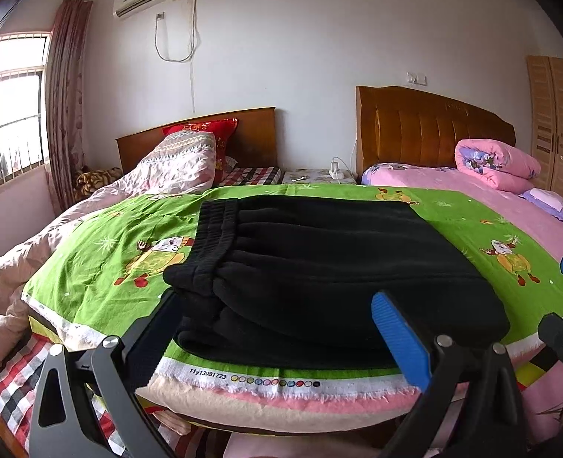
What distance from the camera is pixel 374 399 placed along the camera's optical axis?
0.13 metres

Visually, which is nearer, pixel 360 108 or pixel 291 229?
pixel 291 229

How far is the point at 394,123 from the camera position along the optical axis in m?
1.39

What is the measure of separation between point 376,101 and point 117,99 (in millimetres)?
2219

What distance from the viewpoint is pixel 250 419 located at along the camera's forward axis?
0.12 meters

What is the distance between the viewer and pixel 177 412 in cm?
12.4

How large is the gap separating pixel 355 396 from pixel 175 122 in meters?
2.00

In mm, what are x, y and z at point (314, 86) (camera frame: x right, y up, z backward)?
(249, 1055, -1453)

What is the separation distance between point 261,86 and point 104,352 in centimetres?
180.5

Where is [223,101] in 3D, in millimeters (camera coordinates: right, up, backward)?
(-441, 978, -1535)

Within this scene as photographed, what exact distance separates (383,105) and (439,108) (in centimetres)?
51.9

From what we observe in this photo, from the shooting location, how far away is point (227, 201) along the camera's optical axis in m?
0.30

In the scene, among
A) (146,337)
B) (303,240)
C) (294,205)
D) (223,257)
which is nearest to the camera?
(146,337)

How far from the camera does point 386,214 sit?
0.31 meters

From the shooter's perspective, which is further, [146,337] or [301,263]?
[301,263]

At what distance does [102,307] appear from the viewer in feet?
0.71

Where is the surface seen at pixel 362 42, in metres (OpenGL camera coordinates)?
(0.631, 1.435, -1.253)

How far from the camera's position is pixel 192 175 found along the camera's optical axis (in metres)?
1.16

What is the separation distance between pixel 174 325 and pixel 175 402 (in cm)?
10.3

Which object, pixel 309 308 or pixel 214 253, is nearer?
pixel 309 308

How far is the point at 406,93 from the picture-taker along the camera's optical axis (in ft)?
4.35

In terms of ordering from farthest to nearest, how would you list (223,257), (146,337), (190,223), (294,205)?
(190,223) → (294,205) → (223,257) → (146,337)

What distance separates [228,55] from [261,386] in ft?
6.35
